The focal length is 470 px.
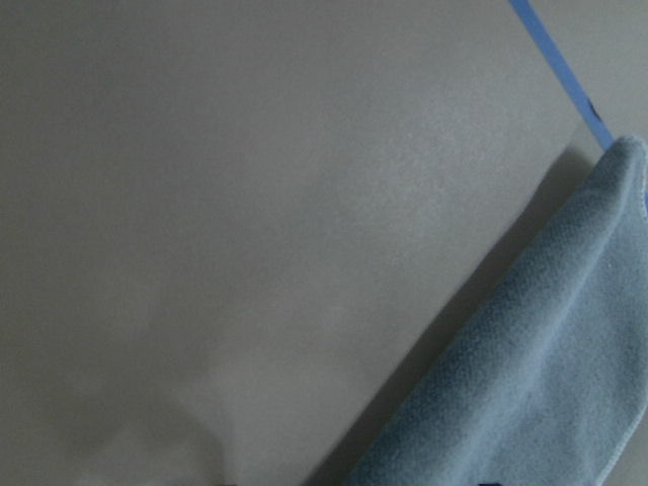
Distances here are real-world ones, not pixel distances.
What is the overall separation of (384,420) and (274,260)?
7.8cm

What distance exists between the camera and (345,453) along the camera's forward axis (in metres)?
0.177

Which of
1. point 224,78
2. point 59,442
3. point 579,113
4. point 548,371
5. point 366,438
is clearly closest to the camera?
point 59,442

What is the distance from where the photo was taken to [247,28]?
16.1 centimetres

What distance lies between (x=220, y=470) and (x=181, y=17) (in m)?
0.150

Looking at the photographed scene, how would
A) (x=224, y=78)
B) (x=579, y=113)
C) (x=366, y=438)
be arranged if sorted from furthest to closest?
(x=579, y=113) → (x=366, y=438) → (x=224, y=78)

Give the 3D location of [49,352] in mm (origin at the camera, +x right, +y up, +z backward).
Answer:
(-80, -31, -136)

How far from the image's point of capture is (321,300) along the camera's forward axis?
0.567 feet

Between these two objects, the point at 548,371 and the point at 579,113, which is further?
the point at 579,113

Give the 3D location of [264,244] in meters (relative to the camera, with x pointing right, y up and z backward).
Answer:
(-0.021, 0.000, -0.164)

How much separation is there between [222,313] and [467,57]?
0.148 m

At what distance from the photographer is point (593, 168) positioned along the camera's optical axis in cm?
22.2

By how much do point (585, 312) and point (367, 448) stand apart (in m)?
0.124

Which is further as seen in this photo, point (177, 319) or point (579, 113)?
point (579, 113)

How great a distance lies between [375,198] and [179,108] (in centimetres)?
7.8

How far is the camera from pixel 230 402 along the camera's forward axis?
0.159 meters

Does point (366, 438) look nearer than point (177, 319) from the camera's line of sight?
No

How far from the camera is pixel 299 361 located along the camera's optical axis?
0.555 feet

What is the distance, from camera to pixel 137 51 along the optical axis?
0.146m

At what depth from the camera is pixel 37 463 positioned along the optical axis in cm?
13.5

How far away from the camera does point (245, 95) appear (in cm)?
16.1

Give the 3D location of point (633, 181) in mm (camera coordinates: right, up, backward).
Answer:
(150, 31, -227)

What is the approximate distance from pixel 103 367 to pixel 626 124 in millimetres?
269
